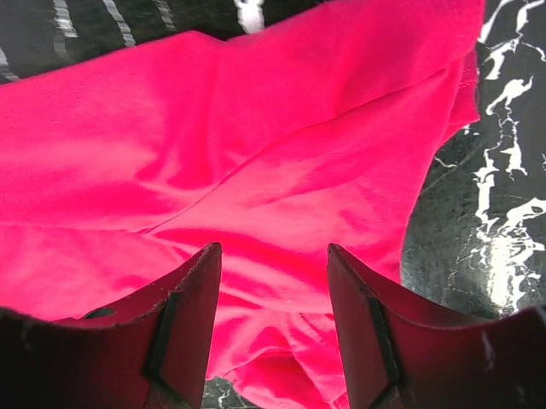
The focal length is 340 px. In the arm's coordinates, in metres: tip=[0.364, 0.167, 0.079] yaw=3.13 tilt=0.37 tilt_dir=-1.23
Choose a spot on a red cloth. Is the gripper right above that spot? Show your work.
Red cloth: pixel (279, 142)
Where the gripper would land: (286, 190)
Error right in the image ≈ -0.003 m
Error up in the image ≈ 0.033 m
Image right, in the arm's axes = (cos(yaw), sin(yaw)) = (cos(3.13), sin(3.13)) = (-1.000, 0.012)
Image up, in the arm's axes = (-sin(yaw), cos(yaw)) = (-0.012, -1.000)
Move = error right · image right + error up · image up = -0.003 · (-1.000, 0.012) + 0.033 · (-0.012, -1.000) = (0.003, -0.033) m
New position = tip + move = (0.364, 0.167) + (0.003, -0.033) = (0.367, 0.134) m
Length of the move = √(0.003² + (-0.033)²) = 0.033 m
Lined up (within 0.02 m)? 0.033 ≥ 0.02, so no
